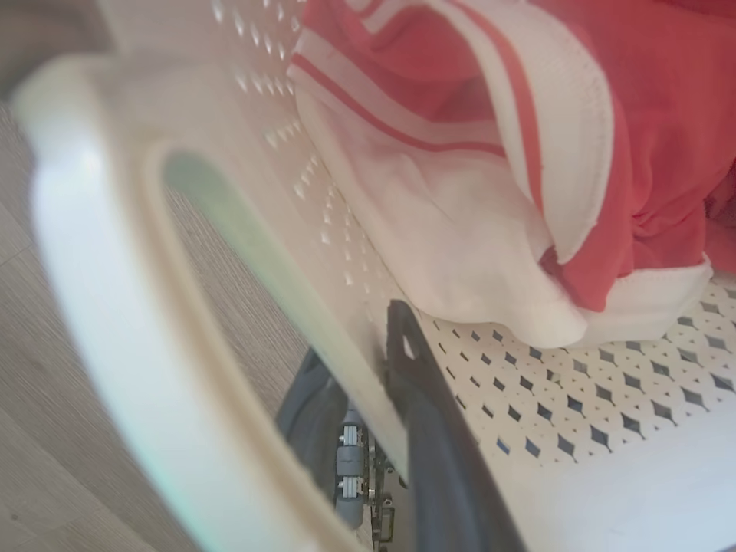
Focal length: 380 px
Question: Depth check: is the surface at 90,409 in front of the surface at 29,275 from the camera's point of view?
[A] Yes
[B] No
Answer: B

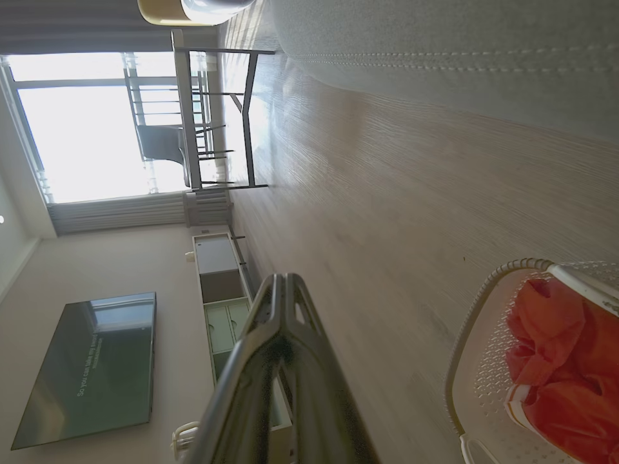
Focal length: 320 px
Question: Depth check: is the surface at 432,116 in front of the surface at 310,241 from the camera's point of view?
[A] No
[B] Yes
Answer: B

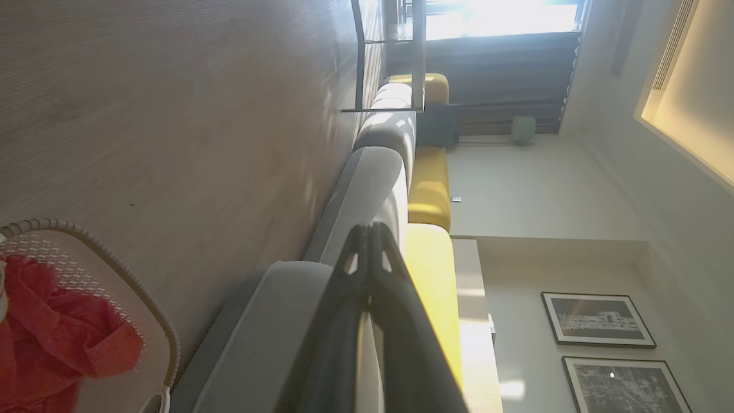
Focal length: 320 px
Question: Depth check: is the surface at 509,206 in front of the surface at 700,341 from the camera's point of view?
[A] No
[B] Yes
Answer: A

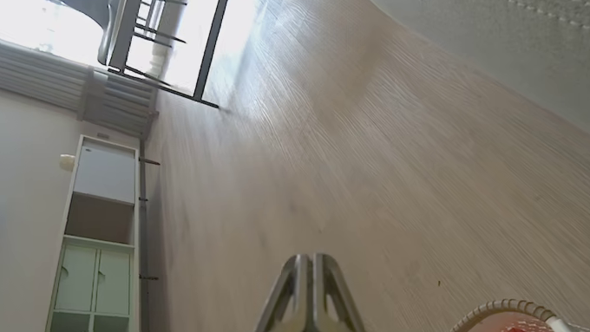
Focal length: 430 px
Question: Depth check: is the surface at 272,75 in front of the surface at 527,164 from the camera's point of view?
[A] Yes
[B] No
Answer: B

